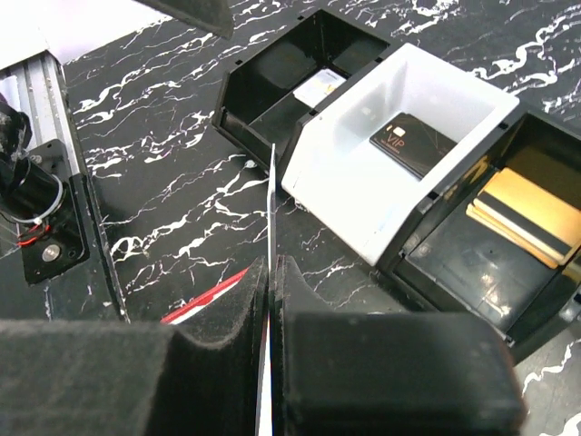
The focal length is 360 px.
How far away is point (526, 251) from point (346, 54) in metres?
0.284

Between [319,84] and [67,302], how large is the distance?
1.231 ft

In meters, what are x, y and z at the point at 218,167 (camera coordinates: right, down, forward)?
(-0.085, -0.062, 0.415)

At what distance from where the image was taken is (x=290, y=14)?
526 millimetres

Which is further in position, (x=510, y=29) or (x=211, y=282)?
(x=510, y=29)

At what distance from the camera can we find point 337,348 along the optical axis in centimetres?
3.4

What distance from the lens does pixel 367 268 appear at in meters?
0.333

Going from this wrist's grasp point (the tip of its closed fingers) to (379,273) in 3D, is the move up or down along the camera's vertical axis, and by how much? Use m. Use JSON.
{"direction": "down", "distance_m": 0.031}

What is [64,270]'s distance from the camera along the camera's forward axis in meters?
0.383

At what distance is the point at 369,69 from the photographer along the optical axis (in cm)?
34.0

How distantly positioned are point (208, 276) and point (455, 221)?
24.4 cm

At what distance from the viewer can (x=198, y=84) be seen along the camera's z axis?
19.17 inches

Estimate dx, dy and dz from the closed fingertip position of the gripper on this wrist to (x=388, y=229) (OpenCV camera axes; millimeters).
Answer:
(85, -11, 133)

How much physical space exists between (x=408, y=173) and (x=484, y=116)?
3.33 inches

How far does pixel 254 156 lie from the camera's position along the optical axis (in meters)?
0.373

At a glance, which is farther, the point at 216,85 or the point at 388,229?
the point at 216,85

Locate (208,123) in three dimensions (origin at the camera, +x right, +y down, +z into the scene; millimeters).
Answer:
(-104, -123, 449)

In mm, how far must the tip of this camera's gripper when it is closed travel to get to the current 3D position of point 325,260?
199

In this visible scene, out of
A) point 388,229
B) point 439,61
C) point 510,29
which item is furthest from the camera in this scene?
point 510,29

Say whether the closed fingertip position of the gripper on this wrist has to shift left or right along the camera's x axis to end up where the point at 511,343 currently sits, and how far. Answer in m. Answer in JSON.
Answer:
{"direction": "right", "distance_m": 0.028}

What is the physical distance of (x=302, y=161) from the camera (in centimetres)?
33.1

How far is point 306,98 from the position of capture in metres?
0.435

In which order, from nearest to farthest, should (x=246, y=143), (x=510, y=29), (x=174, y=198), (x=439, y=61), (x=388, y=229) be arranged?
(x=388, y=229) → (x=439, y=61) → (x=246, y=143) → (x=174, y=198) → (x=510, y=29)

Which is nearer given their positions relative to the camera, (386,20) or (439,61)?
(439,61)

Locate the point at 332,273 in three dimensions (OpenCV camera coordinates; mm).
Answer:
(39, 49, 335)

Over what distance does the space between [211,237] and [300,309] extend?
0.982 feet

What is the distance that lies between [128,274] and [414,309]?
283 mm
